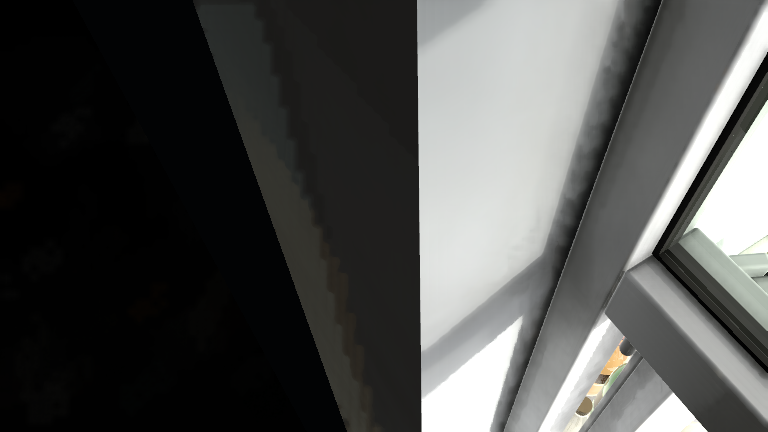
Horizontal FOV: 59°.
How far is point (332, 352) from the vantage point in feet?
3.36

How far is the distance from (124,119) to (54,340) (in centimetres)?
989.3

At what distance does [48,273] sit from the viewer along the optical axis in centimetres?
2480.9

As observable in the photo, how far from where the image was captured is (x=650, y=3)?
0.28m

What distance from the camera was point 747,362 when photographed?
14.67 inches

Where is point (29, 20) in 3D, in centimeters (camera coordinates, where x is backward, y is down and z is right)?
(-3232.9, -930.6, -1687.5)

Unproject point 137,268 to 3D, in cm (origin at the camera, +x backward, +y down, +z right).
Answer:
(-2473.4, 191.2, -897.7)

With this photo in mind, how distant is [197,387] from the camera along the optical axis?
22.21 meters

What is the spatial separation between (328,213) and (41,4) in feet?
124.05

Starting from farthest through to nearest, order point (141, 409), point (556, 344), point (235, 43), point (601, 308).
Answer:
point (141, 409), point (556, 344), point (235, 43), point (601, 308)

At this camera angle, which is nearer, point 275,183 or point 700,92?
point 700,92

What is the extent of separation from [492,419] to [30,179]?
3008.9 centimetres

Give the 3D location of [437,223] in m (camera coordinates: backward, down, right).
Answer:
(-0.320, 0.004, 0.025)

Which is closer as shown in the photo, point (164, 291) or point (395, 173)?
point (395, 173)

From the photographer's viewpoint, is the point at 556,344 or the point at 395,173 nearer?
the point at 395,173

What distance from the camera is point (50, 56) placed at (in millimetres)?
30932

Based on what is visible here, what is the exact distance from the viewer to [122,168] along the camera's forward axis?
89.402ft

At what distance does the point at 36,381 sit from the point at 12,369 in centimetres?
104.1

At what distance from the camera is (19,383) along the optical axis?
22.59m

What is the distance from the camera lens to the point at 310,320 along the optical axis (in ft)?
3.60

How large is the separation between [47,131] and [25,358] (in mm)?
10186

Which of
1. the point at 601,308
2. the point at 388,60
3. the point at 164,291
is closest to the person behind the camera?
the point at 388,60

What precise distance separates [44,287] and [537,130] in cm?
2727.9
